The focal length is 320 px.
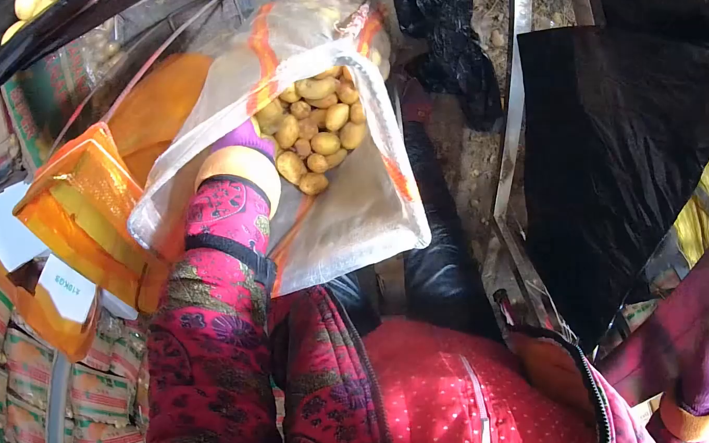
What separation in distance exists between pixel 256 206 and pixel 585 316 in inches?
19.31

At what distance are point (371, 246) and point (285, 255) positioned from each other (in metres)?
0.147

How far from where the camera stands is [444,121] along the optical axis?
2.876 feet

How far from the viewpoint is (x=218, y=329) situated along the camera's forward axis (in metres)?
0.237

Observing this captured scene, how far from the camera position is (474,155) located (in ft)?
3.254

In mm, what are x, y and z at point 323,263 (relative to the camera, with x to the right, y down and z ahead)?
(-34, 47, 355)

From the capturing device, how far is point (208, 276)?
25.9 centimetres

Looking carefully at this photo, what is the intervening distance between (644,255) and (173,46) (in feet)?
3.518

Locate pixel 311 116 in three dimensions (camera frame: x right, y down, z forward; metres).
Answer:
(-0.077, -0.180, 0.534)

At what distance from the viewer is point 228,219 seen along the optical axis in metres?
0.302

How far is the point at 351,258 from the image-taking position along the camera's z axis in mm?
334

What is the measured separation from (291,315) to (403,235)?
0.206m

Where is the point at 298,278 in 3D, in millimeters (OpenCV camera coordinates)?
(-67, 67, 373)

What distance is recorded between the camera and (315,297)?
1.254ft

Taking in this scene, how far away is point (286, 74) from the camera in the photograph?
0.697ft

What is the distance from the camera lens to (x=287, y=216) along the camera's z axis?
0.524 m
